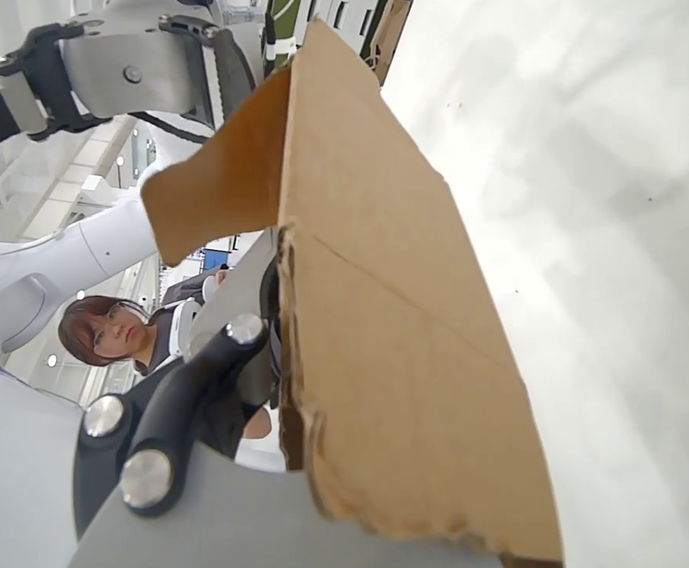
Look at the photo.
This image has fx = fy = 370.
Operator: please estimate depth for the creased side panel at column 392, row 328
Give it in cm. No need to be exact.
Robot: Roughly 7 cm.
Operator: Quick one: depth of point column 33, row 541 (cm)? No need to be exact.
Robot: Somewhere near 30 cm.
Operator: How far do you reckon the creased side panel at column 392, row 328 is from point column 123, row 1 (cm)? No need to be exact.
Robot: Approximately 20 cm.
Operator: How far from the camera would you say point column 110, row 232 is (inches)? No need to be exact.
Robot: 18 in from the camera.
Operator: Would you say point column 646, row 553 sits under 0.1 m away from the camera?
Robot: No
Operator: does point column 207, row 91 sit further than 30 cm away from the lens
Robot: No
